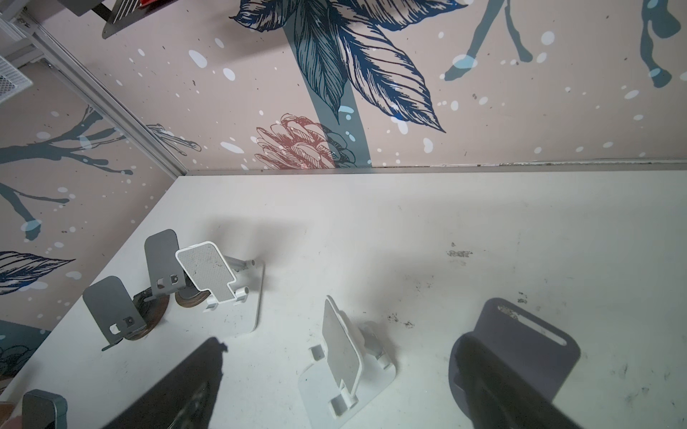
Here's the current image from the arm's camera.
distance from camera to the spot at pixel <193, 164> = 29 inches
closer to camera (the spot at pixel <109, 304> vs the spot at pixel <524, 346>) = The spot at pixel <524, 346>
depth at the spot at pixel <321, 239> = 17 inches
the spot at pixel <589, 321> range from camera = 10 inches
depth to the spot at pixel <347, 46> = 14 inches
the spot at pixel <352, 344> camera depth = 7 inches
